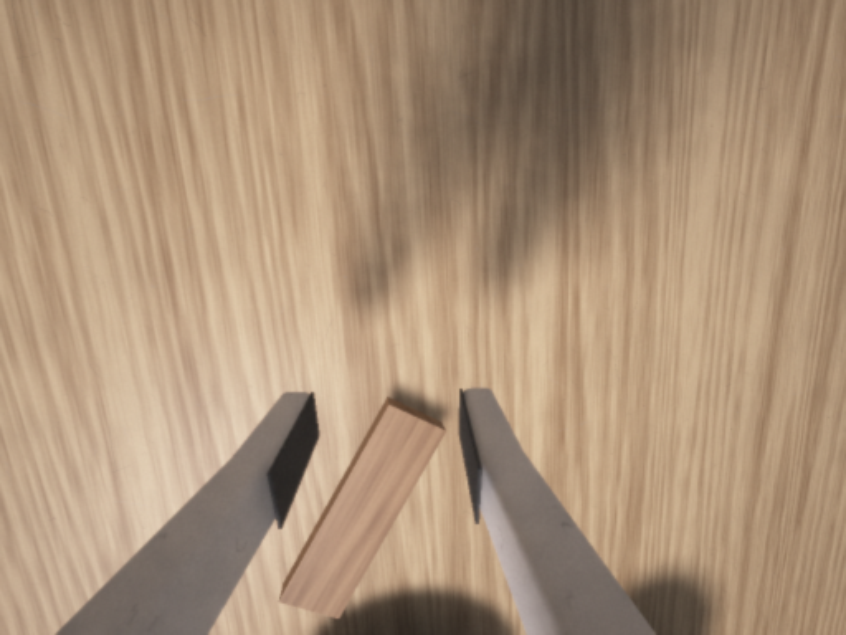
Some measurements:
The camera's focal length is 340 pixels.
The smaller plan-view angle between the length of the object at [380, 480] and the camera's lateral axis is 60°.
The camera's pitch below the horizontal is 76°.
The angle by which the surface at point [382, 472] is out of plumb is 90°.
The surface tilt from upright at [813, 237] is 90°.
